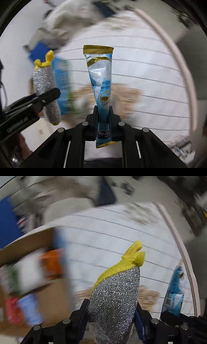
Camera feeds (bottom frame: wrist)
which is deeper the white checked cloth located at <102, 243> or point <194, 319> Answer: the white checked cloth located at <102, 243>
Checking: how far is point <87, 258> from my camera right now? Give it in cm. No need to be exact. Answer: about 39 cm
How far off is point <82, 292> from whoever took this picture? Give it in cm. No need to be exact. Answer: about 35 cm
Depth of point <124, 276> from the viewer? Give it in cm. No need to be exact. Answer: about 11 cm
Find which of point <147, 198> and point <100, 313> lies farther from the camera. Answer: point <147, 198>
